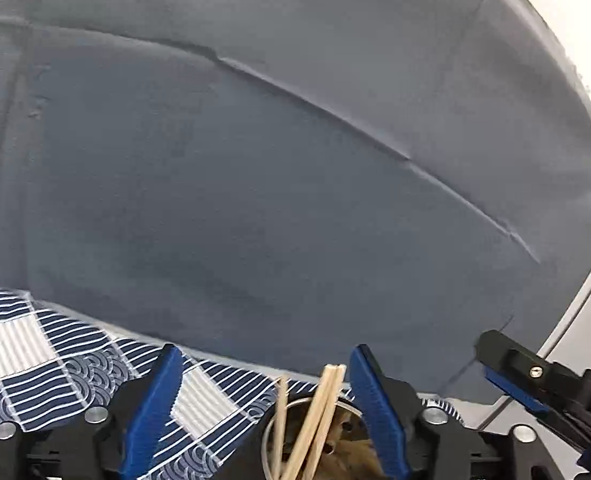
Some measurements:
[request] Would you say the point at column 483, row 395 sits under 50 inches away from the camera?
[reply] yes
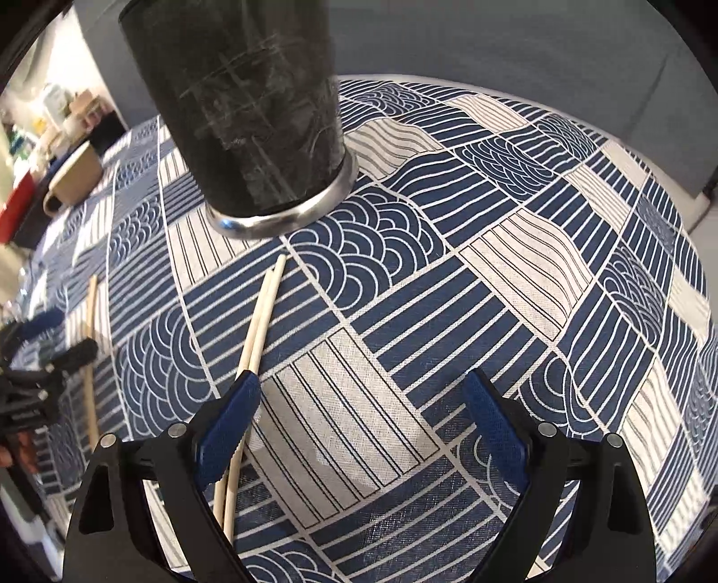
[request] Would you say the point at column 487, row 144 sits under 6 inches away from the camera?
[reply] no
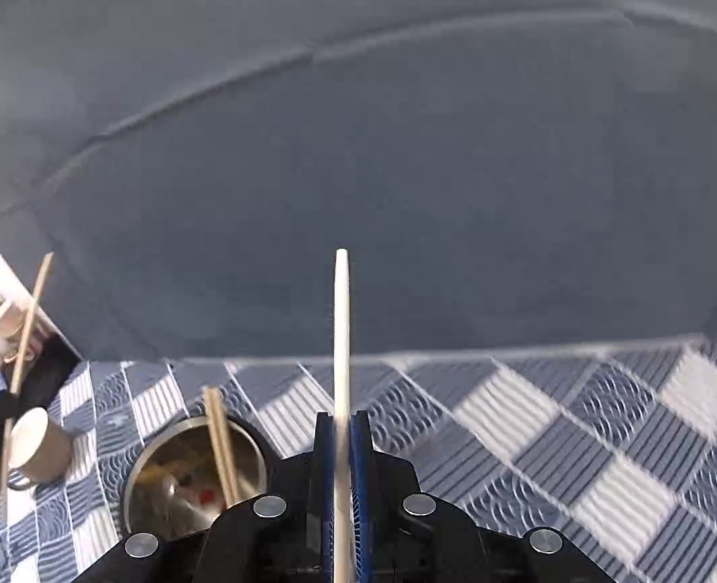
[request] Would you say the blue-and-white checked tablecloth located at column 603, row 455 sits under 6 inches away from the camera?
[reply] no
